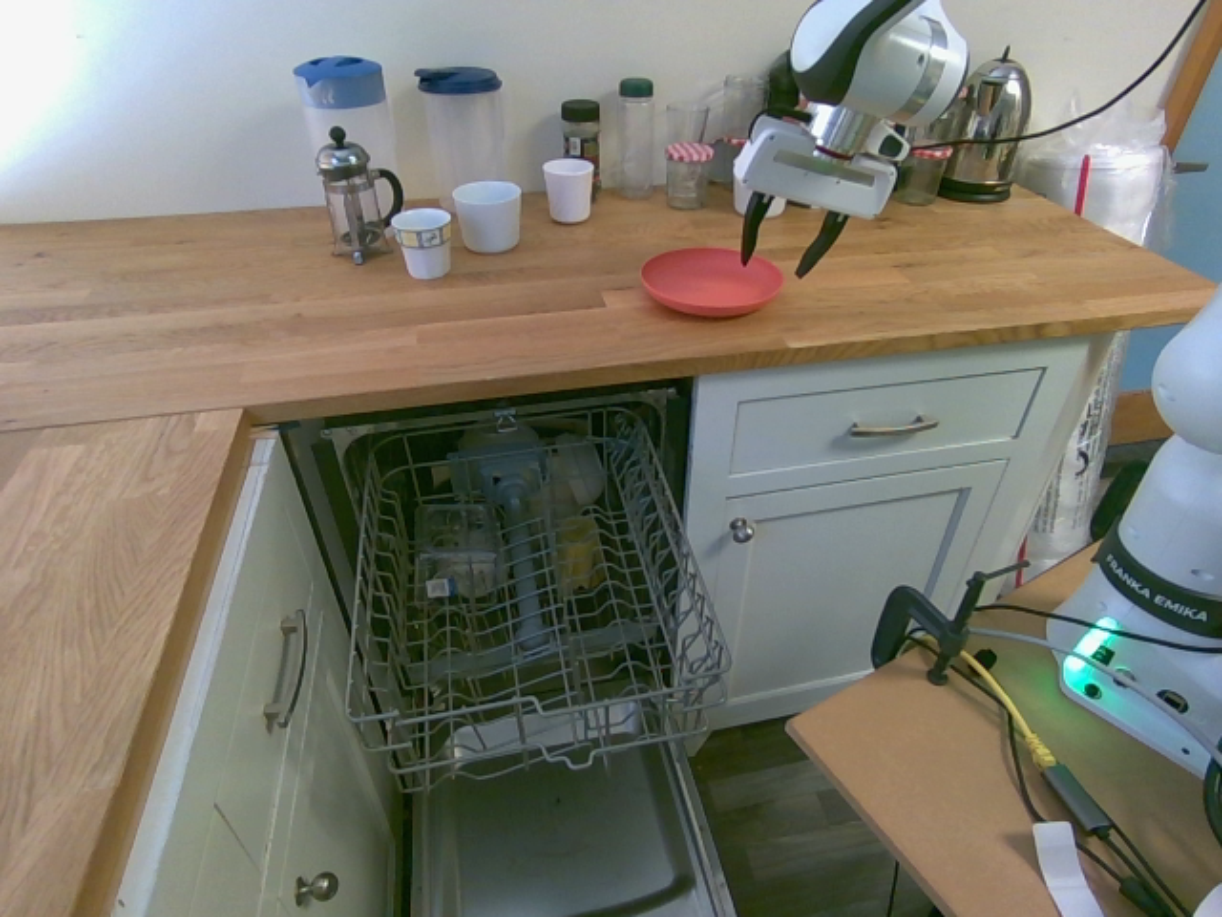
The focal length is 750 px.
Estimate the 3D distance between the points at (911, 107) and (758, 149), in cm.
17.4
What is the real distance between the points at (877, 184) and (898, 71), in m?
0.212
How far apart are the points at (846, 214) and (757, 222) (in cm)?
11.7
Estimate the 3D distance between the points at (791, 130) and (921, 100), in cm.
15.7
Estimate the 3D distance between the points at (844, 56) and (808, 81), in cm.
4.3
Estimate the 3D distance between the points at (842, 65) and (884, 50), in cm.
4.3
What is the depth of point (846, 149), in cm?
85.2
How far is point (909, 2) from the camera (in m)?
0.634
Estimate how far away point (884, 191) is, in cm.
91.8
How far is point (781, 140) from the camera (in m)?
0.857
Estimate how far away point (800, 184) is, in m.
0.897
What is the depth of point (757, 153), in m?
0.863
